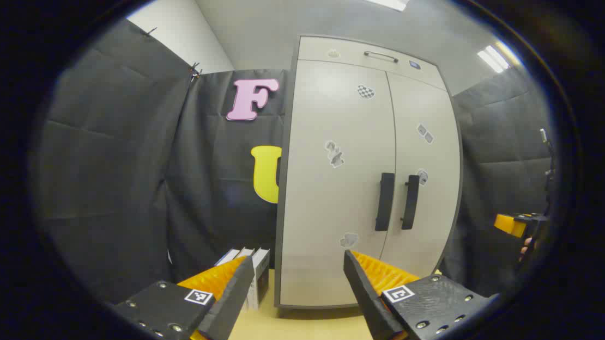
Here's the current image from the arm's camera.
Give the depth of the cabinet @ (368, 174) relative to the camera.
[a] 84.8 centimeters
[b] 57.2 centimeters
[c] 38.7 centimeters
[c] 38.7 centimeters
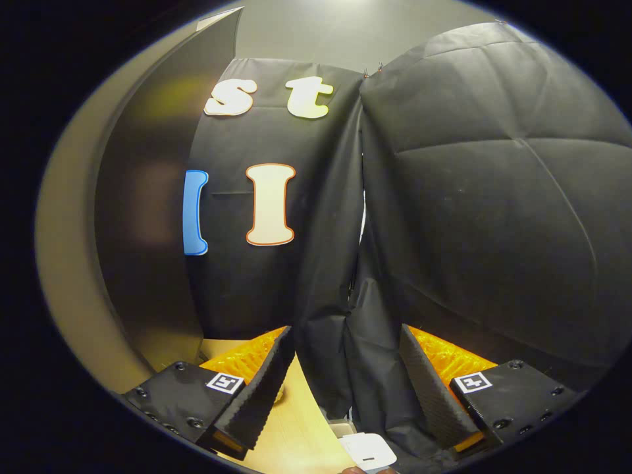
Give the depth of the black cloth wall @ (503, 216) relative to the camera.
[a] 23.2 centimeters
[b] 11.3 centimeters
[a] 23.2 centimeters
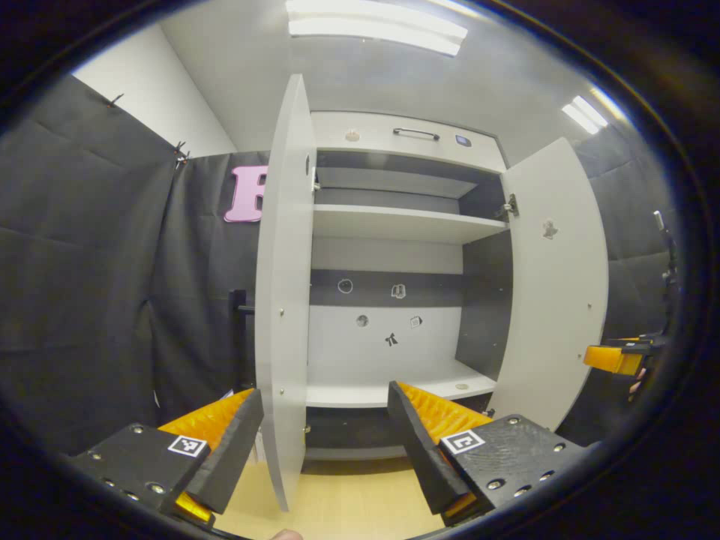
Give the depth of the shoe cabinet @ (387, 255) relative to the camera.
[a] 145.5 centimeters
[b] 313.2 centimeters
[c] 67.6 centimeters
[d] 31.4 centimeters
[c] 67.6 centimeters
